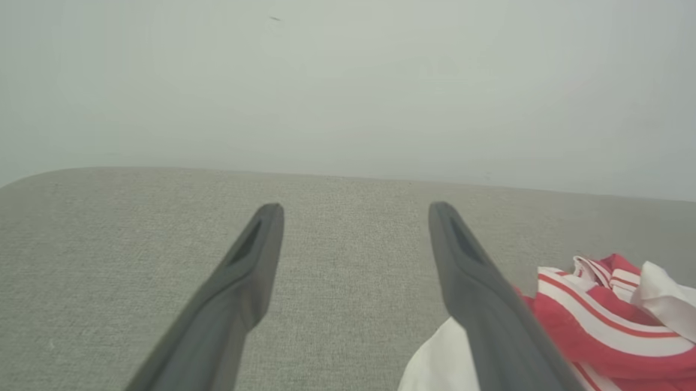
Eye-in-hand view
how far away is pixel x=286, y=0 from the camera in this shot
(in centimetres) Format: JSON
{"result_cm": 49.8}
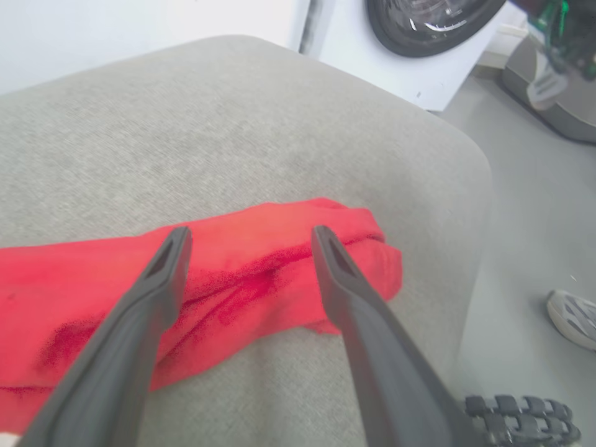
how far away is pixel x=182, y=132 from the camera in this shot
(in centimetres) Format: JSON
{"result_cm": 28.7}
